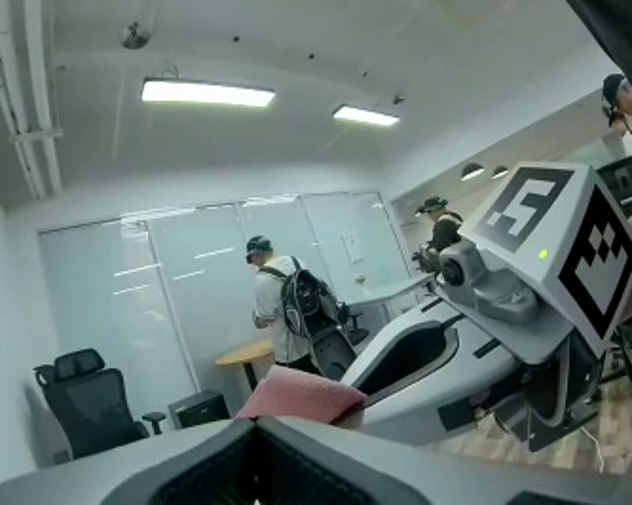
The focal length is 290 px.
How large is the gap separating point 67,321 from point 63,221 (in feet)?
3.38

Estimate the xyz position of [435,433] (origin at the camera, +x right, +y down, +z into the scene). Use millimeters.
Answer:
(64, 88, 127)

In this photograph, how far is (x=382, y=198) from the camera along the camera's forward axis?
5684 millimetres

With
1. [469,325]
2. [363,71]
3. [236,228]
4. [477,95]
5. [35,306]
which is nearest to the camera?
[469,325]

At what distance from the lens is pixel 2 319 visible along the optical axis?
47.95 inches

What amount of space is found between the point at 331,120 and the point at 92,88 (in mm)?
3537

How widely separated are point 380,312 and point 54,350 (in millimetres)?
4326

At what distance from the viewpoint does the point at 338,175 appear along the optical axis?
16.375ft

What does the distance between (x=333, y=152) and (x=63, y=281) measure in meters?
4.54

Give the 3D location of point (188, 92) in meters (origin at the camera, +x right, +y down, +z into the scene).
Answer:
(-0.984, -1.363, 2.070)

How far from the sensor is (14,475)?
2.182 feet

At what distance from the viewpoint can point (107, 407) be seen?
4.607ft

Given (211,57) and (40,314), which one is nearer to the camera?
(40,314)

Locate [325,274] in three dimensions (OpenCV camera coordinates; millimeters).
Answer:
(141, 308, 4108)

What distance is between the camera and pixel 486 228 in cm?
15.9

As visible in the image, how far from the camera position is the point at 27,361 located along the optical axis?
144.6 centimetres

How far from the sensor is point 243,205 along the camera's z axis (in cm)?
359.2

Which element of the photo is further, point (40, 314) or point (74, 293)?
point (74, 293)

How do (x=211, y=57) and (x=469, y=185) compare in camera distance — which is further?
(x=469, y=185)

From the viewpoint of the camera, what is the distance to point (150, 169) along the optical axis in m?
2.91

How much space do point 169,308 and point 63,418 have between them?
1527 millimetres

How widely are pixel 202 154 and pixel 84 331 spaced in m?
2.54

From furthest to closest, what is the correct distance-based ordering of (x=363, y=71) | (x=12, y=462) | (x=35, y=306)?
(x=363, y=71) > (x=35, y=306) > (x=12, y=462)
